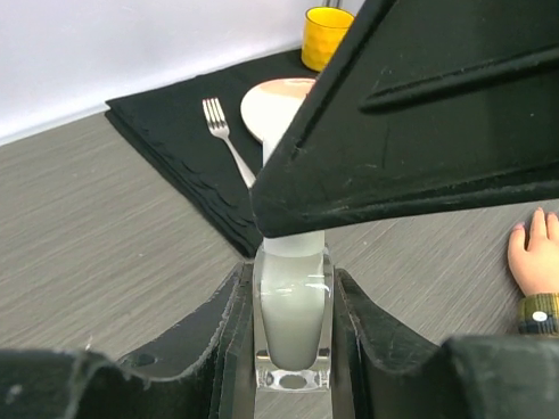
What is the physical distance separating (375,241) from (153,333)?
263mm

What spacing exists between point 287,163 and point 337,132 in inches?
0.50

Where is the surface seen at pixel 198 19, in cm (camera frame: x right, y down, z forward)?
(-12.9, -30.4, 73.1)

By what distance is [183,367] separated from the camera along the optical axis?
72mm

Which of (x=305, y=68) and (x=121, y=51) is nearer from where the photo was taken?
(x=121, y=51)

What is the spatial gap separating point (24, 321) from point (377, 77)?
43.0 centimetres

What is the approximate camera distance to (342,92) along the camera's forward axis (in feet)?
0.289

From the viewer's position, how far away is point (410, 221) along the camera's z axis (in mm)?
552

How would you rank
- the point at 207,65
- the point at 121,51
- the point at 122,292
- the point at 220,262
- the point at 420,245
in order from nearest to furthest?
the point at 122,292 < the point at 220,262 < the point at 420,245 < the point at 121,51 < the point at 207,65

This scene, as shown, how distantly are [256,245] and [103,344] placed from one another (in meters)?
0.178

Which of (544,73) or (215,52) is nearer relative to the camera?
(544,73)

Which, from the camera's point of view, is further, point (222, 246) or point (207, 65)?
point (207, 65)

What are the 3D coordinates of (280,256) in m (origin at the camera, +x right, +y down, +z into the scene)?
(0.000, 0.012, 0.110)

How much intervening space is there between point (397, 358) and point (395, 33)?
5.9cm

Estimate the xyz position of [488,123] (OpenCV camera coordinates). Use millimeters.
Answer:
(39, -16, 81)

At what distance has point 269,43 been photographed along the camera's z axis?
2.851 feet

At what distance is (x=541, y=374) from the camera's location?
0.031 meters

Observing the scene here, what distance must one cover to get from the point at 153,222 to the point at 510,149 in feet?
1.543

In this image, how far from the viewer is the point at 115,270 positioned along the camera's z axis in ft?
1.513

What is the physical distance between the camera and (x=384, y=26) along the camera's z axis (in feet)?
0.271

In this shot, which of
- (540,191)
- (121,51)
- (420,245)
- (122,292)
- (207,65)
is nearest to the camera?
(540,191)

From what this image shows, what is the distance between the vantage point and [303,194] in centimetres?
9.6

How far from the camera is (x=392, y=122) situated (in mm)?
86
